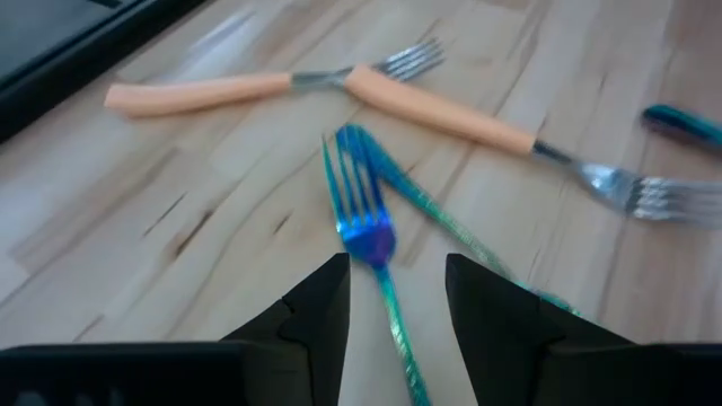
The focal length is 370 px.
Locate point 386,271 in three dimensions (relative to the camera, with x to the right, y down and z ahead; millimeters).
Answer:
(10, 29, 162)

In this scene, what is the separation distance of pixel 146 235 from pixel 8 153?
0.121 metres

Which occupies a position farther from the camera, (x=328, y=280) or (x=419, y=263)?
(x=419, y=263)

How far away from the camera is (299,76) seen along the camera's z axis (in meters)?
0.228

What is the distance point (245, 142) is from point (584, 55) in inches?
8.62

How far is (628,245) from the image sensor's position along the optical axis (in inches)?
6.41

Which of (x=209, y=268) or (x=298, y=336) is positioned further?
(x=209, y=268)

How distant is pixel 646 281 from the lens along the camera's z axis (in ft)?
0.505

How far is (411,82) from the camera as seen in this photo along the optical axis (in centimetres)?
22.7

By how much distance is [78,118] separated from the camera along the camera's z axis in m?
0.231

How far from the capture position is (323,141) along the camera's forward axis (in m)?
0.206

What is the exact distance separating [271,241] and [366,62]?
0.137 m

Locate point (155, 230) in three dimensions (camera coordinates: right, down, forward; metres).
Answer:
(-0.106, 0.012, 0.183)

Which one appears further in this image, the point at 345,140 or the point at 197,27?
the point at 197,27

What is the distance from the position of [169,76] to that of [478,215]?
22.2cm

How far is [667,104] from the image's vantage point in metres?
0.206

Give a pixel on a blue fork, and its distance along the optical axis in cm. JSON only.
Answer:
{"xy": [363, 227], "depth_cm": 17.1}

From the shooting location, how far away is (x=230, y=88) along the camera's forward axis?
0.729ft
